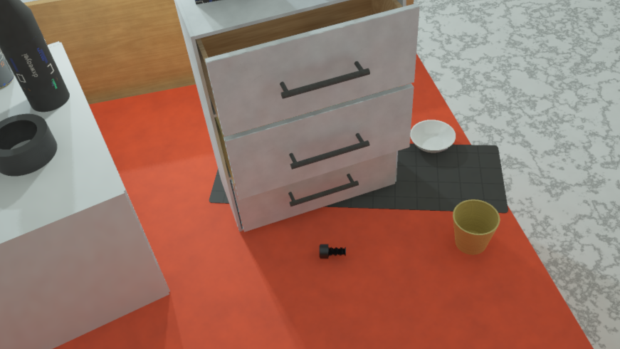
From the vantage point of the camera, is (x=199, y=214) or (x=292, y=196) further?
(x=199, y=214)

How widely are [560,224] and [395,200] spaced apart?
954 millimetres

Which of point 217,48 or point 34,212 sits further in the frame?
point 217,48

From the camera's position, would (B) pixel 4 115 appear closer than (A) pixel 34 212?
No

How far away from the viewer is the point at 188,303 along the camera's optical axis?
1.197m

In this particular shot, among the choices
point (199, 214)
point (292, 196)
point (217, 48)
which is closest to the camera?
point (217, 48)

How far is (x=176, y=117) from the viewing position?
1598 mm

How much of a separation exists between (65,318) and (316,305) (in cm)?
47.4

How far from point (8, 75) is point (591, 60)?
2343mm

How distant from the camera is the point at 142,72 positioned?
166.0 cm

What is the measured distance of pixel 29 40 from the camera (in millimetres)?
1052

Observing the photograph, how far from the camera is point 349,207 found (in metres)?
1.341

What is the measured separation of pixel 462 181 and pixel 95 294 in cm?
82.3

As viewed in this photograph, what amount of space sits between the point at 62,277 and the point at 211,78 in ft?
1.465

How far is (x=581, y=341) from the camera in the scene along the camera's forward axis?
3.562 ft

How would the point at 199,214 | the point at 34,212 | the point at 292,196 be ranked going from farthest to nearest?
the point at 199,214, the point at 292,196, the point at 34,212

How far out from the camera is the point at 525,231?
2015 mm

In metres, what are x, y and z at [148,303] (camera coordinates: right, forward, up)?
(-0.327, 1.201, -0.260)

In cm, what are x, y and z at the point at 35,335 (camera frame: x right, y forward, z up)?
(-50.9, 110.2, -29.8)

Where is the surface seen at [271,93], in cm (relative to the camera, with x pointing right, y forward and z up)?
(-6.4, 99.6, 13.5)

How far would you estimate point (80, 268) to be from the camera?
1051 millimetres

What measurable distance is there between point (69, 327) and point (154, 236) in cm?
27.0

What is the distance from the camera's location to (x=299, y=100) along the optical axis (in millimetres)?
1026
